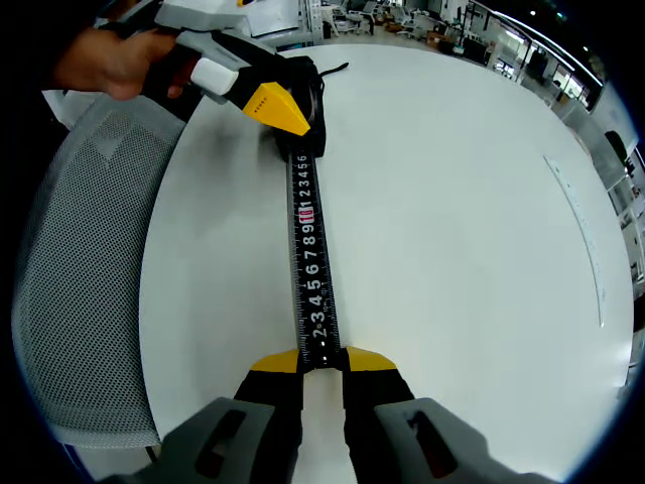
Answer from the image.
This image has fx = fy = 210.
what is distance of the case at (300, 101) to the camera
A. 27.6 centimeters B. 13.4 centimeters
B
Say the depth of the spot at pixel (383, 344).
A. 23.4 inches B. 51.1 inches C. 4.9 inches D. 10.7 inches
C
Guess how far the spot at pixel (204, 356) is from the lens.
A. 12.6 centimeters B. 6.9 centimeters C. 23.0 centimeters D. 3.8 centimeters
A
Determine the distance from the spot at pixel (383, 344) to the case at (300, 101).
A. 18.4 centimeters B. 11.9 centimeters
A
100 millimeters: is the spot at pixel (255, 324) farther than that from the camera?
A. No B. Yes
B
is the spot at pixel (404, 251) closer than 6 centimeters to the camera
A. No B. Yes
A
